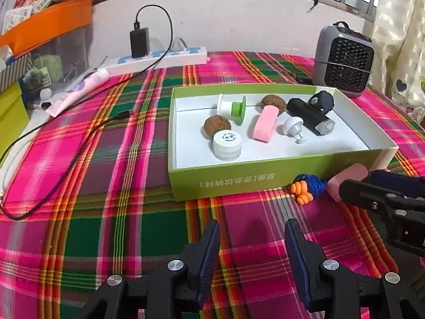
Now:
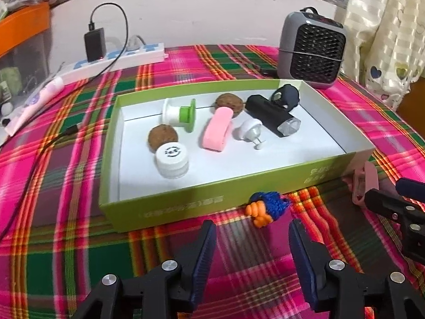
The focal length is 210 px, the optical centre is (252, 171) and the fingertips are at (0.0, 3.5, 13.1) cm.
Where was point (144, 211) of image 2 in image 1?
[206, 181]
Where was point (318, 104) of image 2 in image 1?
[349, 110]
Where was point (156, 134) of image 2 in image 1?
[213, 122]
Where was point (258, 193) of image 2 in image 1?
[302, 175]
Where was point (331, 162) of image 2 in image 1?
[361, 155]
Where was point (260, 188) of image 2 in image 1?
[304, 170]
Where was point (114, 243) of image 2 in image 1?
[170, 210]
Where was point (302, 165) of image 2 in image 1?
[338, 154]
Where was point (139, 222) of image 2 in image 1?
[199, 191]
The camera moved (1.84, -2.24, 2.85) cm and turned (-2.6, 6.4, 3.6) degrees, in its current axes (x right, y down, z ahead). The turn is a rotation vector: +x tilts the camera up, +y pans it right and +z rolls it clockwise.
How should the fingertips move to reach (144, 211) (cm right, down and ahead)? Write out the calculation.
Match in image 1: (206, 181)
Lens distortion: too large to triangulate
Depth by eye ~ 11.7 cm
Right of the camera ~ -6.7 cm
Down from the camera ~ 2.5 cm
Offset = (right, down, depth) - fingertips = (-6.7, 2.5, 11.7) - (0.0, 3.5, 13.1) = (-6.7, -1.0, -1.4) cm
If I closed now, would that point be between the fingertips? no
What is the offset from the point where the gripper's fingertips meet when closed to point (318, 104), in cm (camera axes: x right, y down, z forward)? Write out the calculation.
Match in image 1: (349, 110)
Lens distortion: too large to triangulate
Depth by eye ~ 25.0 cm
Right of the camera ~ 8.5 cm
Down from the camera ~ -8.6 cm
Offset = (right, down, depth) - fingertips = (8.5, -8.6, 25.0) - (0.0, 3.5, 13.1) = (8.5, -12.1, 11.9) cm
If I closed now, would that point be between the fingertips? no
